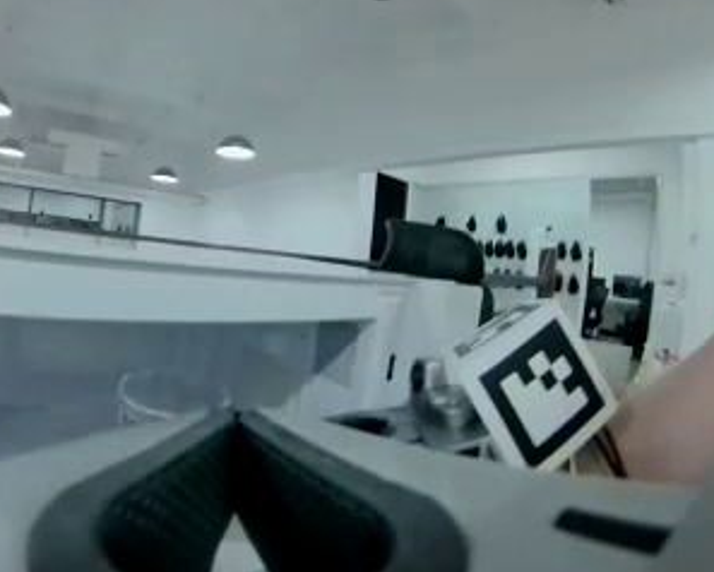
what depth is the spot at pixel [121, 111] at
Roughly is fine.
In this image, the depth of the spot at pixel [121, 111] is roughly 4.62 m.

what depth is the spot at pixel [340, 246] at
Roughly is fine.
In this image, the depth of the spot at pixel [340, 246] is roughly 5.30 m.

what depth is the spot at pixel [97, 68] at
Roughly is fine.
In this image, the depth of the spot at pixel [97, 68] is roughly 3.42 m.

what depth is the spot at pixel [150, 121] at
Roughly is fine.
In this image, the depth of the spot at pixel [150, 121] is roughly 5.07 m.

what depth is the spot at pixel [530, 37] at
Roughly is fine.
In this image, the depth of the spot at pixel [530, 37] is roughly 3.07 m.

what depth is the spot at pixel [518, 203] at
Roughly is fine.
In this image, the depth of the spot at pixel [518, 203] is roughly 5.10 m.

